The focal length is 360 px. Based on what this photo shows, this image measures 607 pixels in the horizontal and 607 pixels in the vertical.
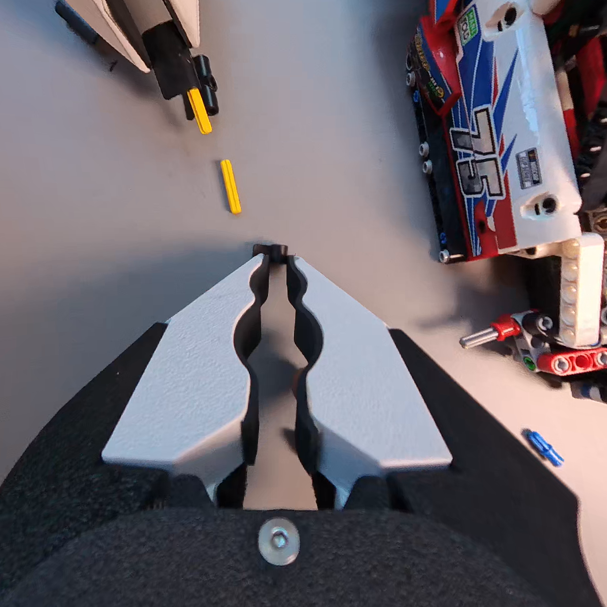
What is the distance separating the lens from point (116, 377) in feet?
0.256

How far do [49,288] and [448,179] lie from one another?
0.596 feet

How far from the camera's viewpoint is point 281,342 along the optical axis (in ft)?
0.519

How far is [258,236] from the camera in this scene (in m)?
0.158

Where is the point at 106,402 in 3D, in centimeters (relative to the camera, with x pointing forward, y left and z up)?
(7.2, 4.1, -2.0)

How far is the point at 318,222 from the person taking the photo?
0.525ft

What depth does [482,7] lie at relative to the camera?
12.4 centimetres

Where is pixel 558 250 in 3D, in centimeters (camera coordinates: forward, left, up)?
(12.9, -8.8, 1.9)

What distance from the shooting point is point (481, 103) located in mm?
131

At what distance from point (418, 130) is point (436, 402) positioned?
0.437 ft

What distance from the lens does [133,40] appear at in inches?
4.80

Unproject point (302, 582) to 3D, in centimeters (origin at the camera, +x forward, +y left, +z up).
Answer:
(4.7, 0.0, -3.6)

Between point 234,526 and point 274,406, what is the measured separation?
0.351 feet

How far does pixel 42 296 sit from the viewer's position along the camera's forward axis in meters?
0.150

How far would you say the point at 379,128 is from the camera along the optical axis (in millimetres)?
162
